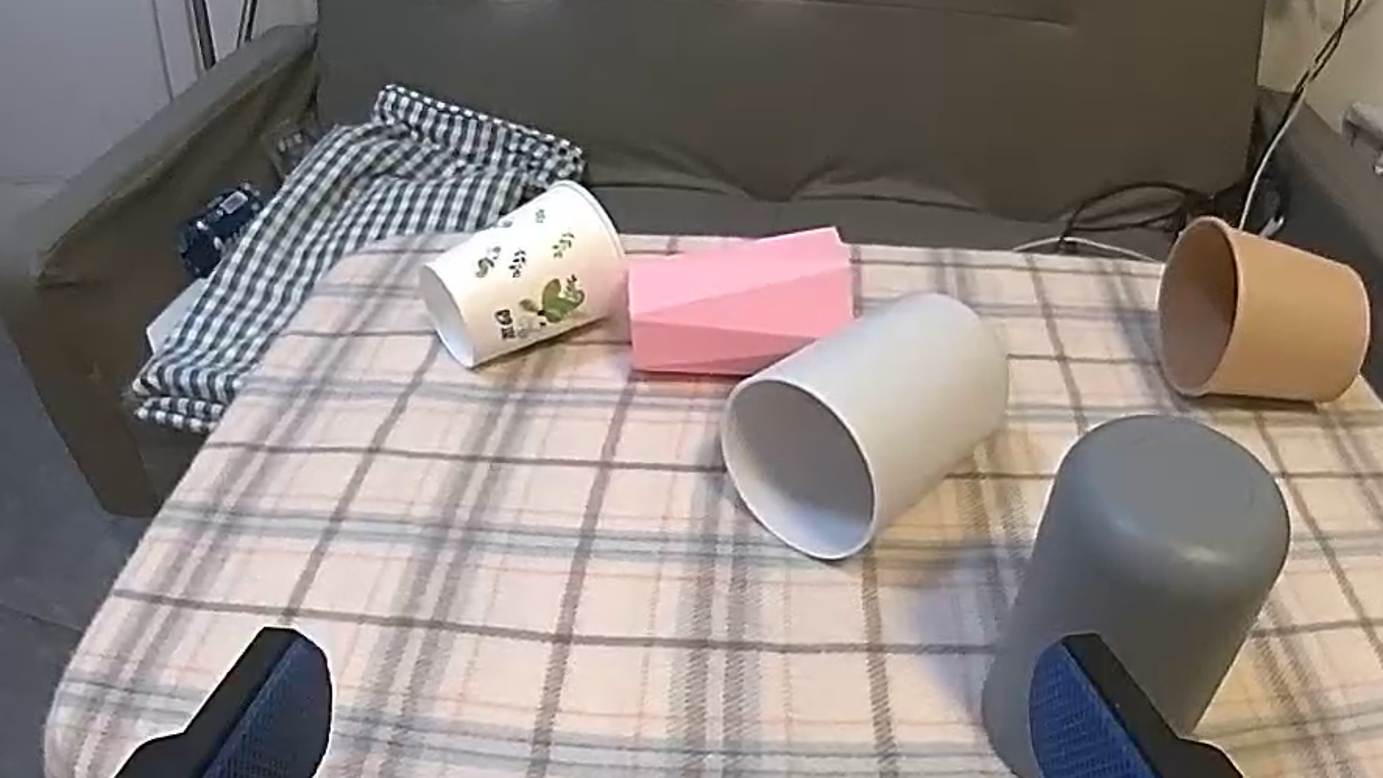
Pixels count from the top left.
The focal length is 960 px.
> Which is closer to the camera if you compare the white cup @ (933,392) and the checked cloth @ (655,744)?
Closer: the checked cloth
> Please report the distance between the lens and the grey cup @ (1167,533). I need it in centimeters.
That's 20.9 cm.
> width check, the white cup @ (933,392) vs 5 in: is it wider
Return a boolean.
false
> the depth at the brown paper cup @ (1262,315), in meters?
It's 0.374 m away.
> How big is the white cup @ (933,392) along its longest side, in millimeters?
Estimated 115 mm.
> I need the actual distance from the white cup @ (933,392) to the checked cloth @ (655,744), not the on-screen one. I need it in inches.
Somewhere around 6.1 in.
